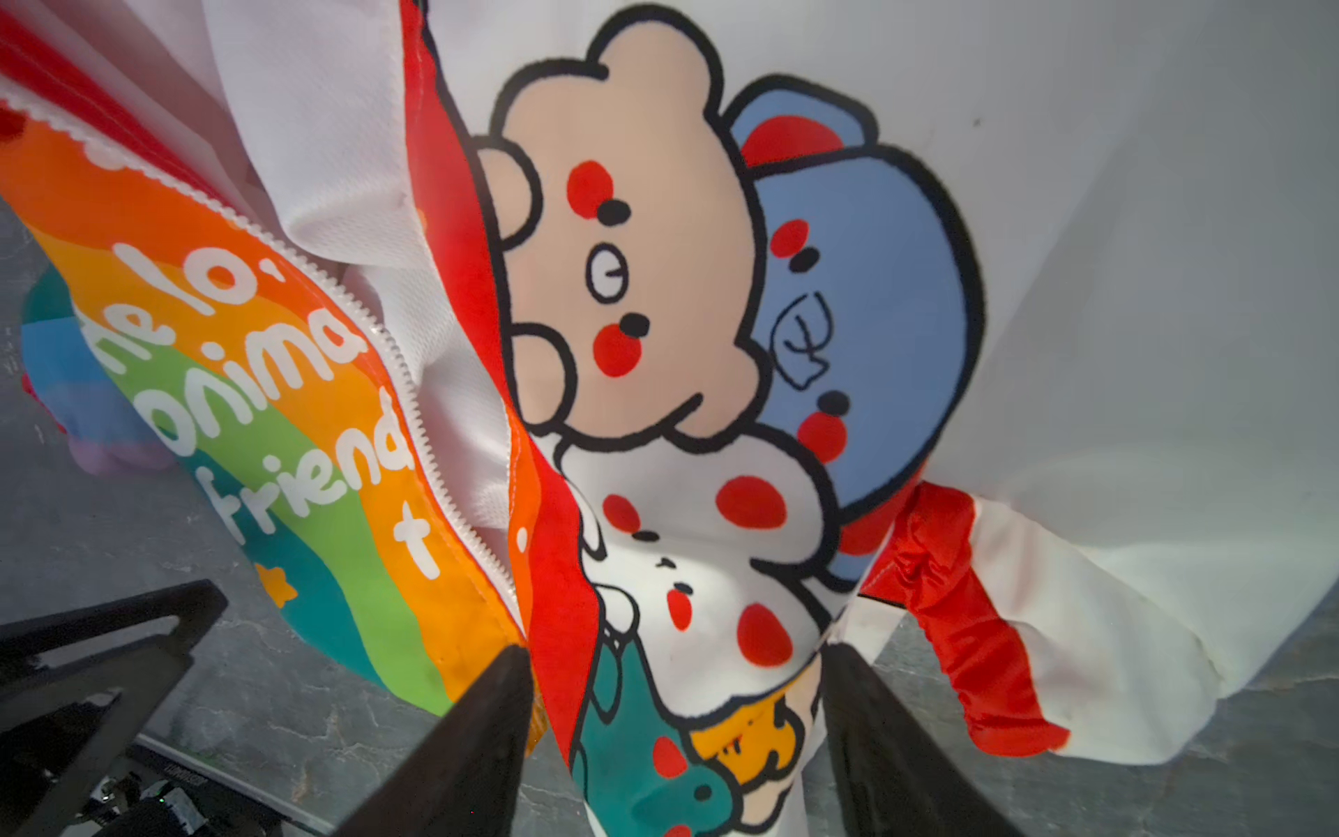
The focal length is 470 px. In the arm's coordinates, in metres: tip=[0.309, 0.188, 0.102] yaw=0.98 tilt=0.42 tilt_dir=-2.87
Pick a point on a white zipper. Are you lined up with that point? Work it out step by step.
White zipper: at (405, 377)
Where the gripper would land: (748, 498)
Error right in the picture ≈ -0.135 m
Error up in the picture ≈ 0.040 m
Picture right, in the arm's axes = (cos(yaw), sin(yaw)) = (cos(0.98), sin(0.98)) = (0.557, 0.830)
Picture up, in the arm's axes = (-sin(yaw), cos(yaw)) = (-0.830, 0.557)
Move = error right × picture right + error up × picture up = -0.135 × (0.557, 0.830) + 0.040 × (-0.830, 0.557) = (-0.108, -0.090) m
Target = tip + move = (0.309, 0.188) + (-0.108, -0.090) = (0.201, 0.098) m
Distance to move = √((-0.108)² + (-0.090)²) = 0.141 m
Lined up (within 0.02 m)? 0.141 ≥ 0.02, so no
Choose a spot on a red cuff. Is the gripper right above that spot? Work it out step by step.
Red cuff: at (963, 616)
Where the gripper would land: (748, 498)
Error right in the picture ≈ 0.068 m
Error up in the picture ≈ -0.015 m
Picture right, in the arm's axes = (cos(yaw), sin(yaw)) = (cos(0.98), sin(0.98)) = (0.557, 0.830)
Picture up, in the arm's axes = (-sin(yaw), cos(yaw)) = (-0.830, 0.557)
Move = error right × picture right + error up × picture up = 0.068 × (0.557, 0.830) + (-0.015) × (-0.830, 0.557) = (0.050, 0.048) m
Target = tip + move = (0.309, 0.188) + (0.050, 0.048) = (0.359, 0.236) m
Distance to move = √(0.050² + 0.048²) = 0.069 m
Lined up (within 0.02 m)? 0.069 ≥ 0.02, so no
